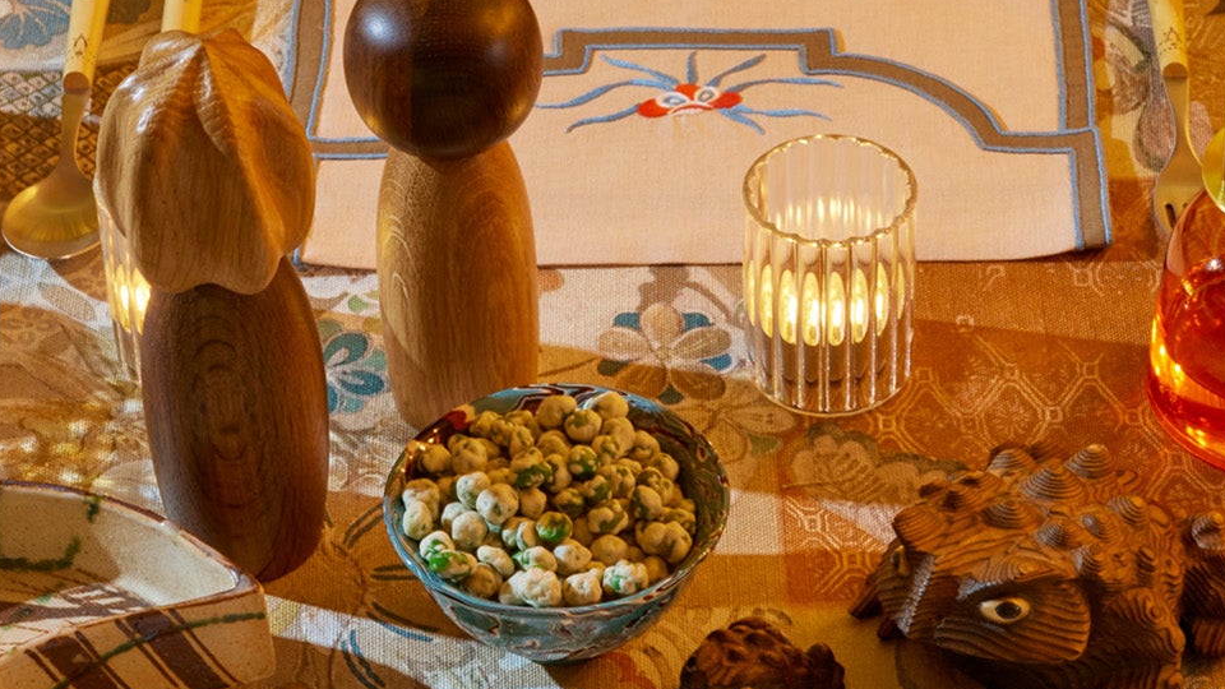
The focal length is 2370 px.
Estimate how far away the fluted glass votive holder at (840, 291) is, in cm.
101.3
